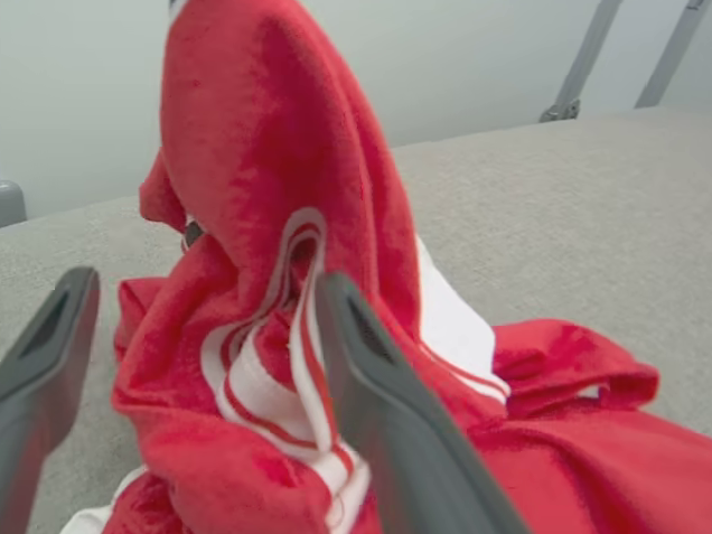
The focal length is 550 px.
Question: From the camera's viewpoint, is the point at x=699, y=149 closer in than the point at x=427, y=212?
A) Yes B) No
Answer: B

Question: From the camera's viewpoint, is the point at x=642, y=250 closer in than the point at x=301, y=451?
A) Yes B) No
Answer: B

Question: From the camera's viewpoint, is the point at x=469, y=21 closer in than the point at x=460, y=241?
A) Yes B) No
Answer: B

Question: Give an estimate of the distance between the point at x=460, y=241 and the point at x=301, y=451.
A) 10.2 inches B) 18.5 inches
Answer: A

